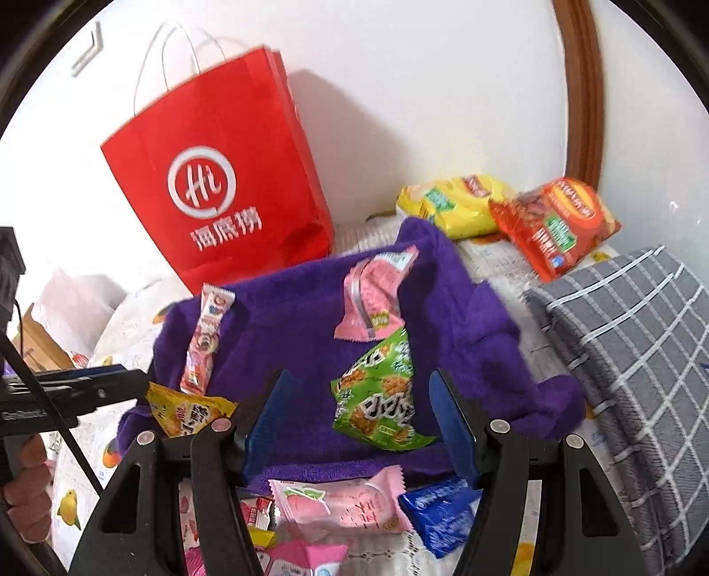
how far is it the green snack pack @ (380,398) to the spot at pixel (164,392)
Around 164 mm
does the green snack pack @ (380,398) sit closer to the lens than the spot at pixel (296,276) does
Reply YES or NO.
YES
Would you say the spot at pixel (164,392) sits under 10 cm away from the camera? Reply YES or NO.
NO
